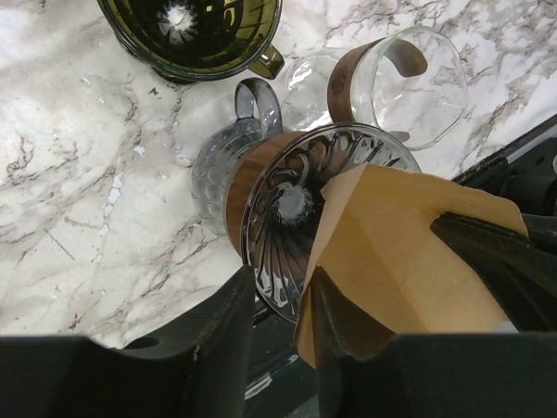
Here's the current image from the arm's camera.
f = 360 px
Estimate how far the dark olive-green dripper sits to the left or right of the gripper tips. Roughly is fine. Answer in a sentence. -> The left-right offset of the dark olive-green dripper with respect to the end effector is 0.08 m left.
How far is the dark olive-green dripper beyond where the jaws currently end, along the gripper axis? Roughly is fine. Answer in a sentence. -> The gripper's remaining advance to be level with the dark olive-green dripper is 0.21 m.
